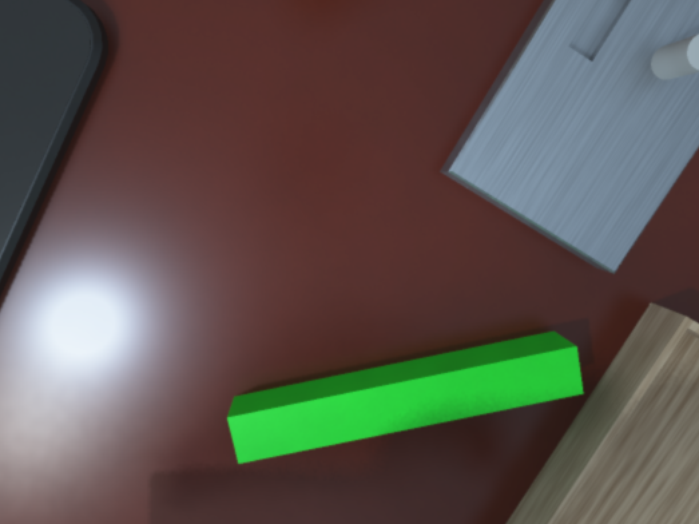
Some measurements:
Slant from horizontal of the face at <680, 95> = 0 deg
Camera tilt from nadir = 8 deg
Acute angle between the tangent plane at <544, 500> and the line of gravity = 0 deg
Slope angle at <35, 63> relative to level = 0 deg
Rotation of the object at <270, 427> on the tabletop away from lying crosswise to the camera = 11 deg
